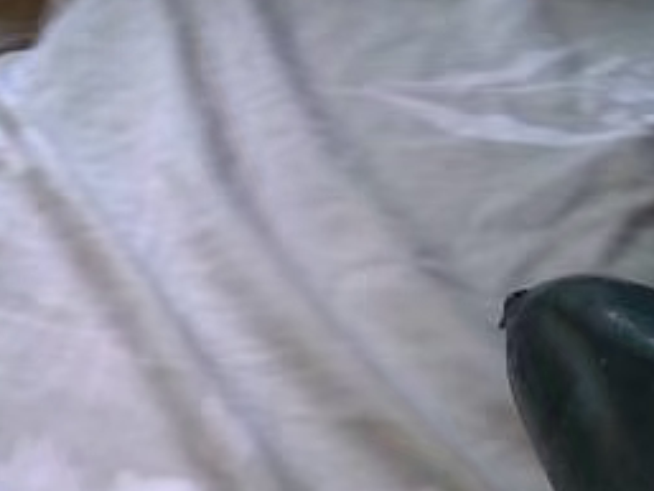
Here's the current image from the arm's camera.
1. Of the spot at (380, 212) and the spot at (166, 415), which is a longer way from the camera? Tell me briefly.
My answer is the spot at (380, 212).
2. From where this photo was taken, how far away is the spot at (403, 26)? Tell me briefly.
It's about 19.3 inches away.
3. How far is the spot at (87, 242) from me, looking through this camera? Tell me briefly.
I'd say 14.8 inches.
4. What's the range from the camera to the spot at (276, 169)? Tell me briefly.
Estimated at 16.0 inches.
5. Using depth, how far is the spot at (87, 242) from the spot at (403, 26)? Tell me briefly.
Roughly 7.7 inches in a straight line.
